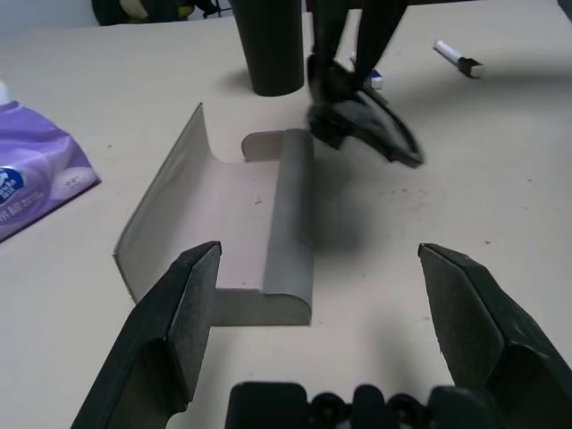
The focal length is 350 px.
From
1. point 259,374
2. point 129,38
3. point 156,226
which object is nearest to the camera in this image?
point 259,374

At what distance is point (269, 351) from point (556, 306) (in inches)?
5.37

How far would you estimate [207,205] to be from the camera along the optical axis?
0.258 meters

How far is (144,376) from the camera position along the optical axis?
7.1 centimetres

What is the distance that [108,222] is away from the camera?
0.847 ft

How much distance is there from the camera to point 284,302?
0.535 feet

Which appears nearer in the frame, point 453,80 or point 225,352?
point 225,352

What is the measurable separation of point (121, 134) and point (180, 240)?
0.724 feet

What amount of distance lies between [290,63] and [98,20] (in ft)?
5.364

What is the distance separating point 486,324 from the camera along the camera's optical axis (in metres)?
0.078

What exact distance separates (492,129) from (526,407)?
271mm

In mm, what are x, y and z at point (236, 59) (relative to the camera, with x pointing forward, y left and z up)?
(526, 75, 238)

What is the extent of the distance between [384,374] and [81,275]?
18.8 cm

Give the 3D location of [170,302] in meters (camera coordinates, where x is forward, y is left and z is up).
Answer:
(0.083, 0.027, -0.020)

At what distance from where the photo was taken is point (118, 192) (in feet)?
0.940

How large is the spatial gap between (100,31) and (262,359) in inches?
38.36

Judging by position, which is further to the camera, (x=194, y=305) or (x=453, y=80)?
(x=453, y=80)

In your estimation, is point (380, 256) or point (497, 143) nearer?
point (380, 256)

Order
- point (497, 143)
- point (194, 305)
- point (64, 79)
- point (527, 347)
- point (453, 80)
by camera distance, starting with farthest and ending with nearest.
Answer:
point (64, 79) → point (453, 80) → point (497, 143) → point (194, 305) → point (527, 347)

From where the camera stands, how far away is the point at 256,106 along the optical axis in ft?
1.253

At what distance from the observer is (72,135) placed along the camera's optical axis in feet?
1.270

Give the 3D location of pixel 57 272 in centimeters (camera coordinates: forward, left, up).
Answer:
(22.5, 14.8, -3.6)

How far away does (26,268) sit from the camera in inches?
9.11
